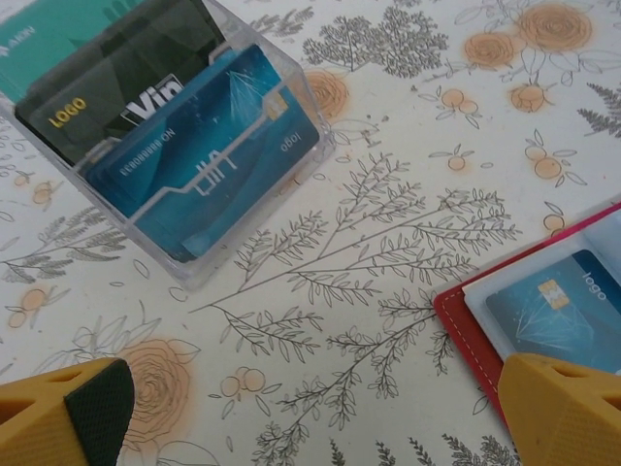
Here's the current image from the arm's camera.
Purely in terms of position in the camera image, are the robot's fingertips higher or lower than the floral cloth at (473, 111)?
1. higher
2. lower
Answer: 2. lower
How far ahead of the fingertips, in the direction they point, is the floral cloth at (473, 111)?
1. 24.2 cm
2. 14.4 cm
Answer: 2. 14.4 cm
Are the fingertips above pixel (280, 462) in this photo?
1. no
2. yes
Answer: 2. yes
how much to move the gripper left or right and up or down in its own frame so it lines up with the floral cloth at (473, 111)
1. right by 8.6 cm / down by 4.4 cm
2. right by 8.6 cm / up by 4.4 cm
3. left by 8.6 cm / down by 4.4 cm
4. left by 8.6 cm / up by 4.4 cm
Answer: 2. right by 8.6 cm / up by 4.4 cm
